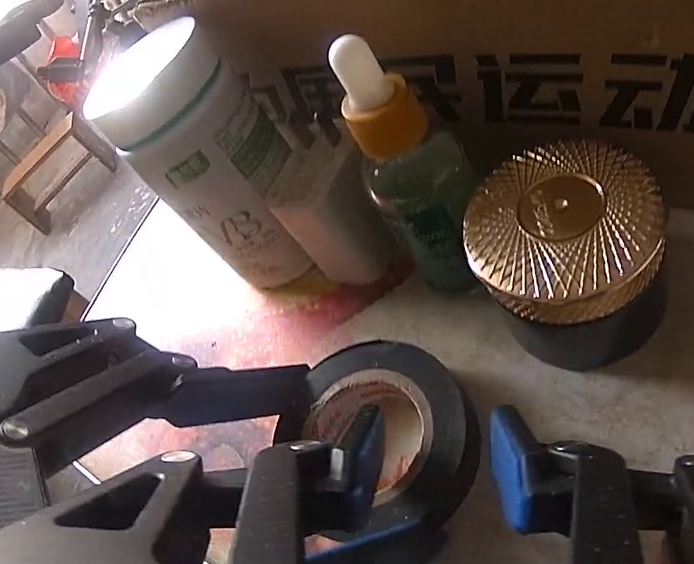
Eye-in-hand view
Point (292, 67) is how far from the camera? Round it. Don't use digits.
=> Twenty-one centimetres.
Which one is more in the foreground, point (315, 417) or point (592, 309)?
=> Point (592, 309).
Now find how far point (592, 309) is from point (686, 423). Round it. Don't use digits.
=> Five centimetres.
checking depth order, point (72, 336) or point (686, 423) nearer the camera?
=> Point (686, 423).
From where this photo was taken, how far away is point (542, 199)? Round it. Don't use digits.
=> Sixteen centimetres.
